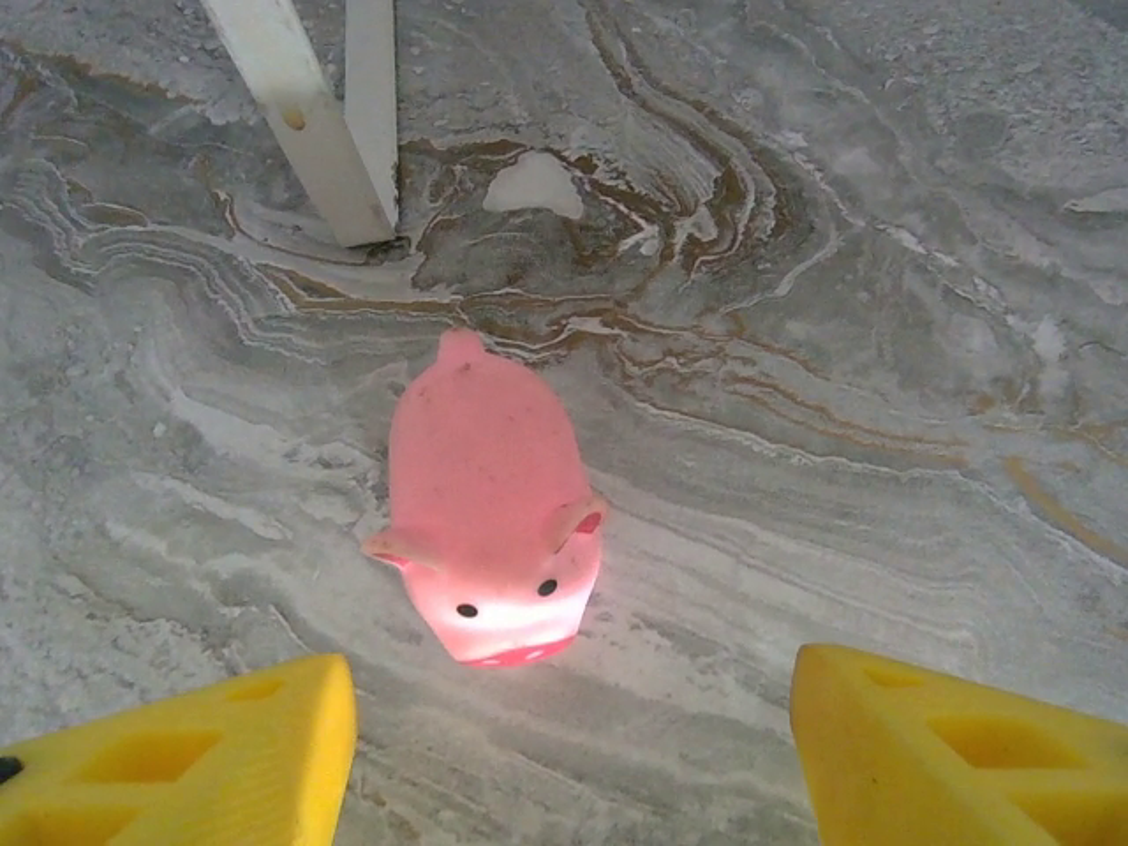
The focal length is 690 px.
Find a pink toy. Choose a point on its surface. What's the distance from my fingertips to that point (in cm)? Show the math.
Where the fingertips would meet: at (574, 684), depth ≈ 9.3 cm
Pink toy: at (490, 538), depth ≈ 9.2 cm
Forward = object depth − fingertip depth = 9.2 − 9.3 = -0.1 cm
Right of the fingertips ≈ -1.1 cm
Down from the fingertips ≈ -2.0 cm
Straight-line distance = √(forward² + right² + down²) = √((-0.1)² + (-1.1)² + (-2.0)²) = 2.3 cm
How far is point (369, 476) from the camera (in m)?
0.12
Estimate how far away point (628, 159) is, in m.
0.15
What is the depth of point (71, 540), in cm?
12.2
